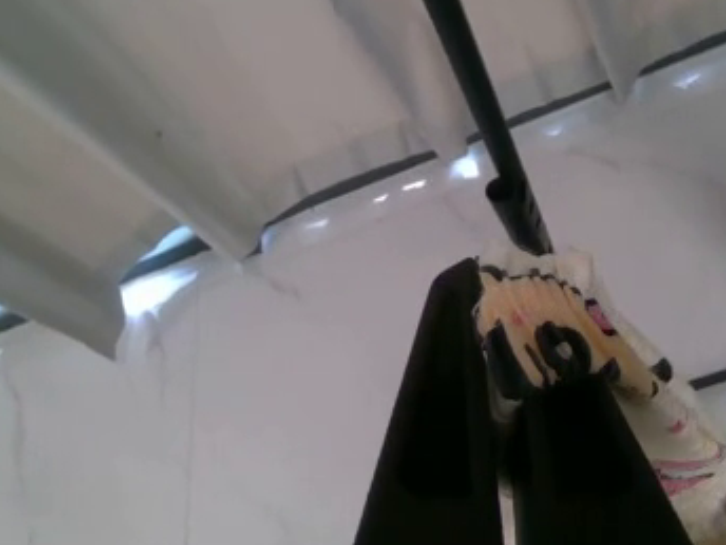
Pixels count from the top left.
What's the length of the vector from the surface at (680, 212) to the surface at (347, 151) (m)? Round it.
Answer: Best guess: 0.75 m.
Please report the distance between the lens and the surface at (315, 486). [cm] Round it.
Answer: About 133 cm from the camera.
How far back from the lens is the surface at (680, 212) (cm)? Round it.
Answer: I'd say 127 cm.
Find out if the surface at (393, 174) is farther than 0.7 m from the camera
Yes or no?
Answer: yes
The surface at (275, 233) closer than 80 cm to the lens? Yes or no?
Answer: no
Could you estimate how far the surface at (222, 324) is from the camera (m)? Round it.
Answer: 1.64 m, roughly.
